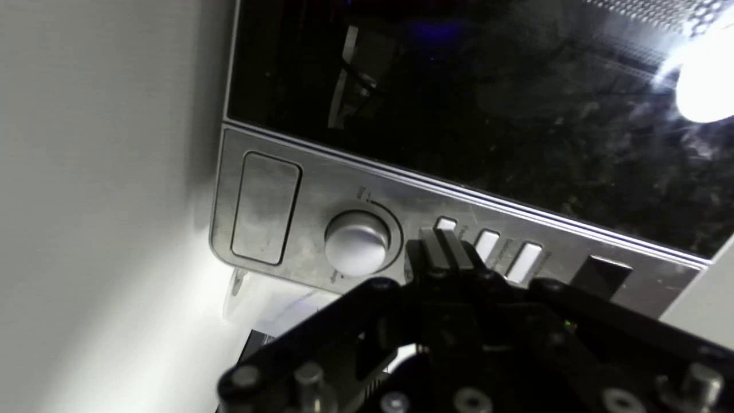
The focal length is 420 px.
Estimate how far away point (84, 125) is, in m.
0.123
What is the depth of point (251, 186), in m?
0.201
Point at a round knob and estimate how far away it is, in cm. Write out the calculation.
Pixel: (358, 236)
Opposite edges: (357, 211), (357, 276)
Apparent span = 276 - 211 = 65 px
Actual span ≈ 3.2 cm
Depth = focal length × actual span / apparent span = 420 × 3.2 / 65 = 20.7 cm
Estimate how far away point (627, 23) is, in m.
0.157
